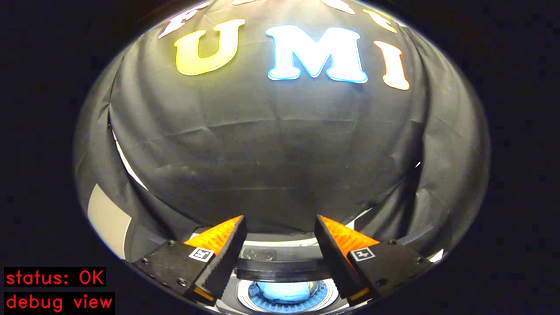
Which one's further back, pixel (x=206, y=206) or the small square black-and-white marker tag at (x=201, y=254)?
pixel (x=206, y=206)
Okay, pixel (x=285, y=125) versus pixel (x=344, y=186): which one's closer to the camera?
pixel (x=285, y=125)
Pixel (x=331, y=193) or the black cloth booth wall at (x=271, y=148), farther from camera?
pixel (x=331, y=193)
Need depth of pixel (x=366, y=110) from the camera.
about 45.4 cm
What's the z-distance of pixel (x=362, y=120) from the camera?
about 48.1 cm
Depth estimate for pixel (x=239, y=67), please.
about 38.8 cm
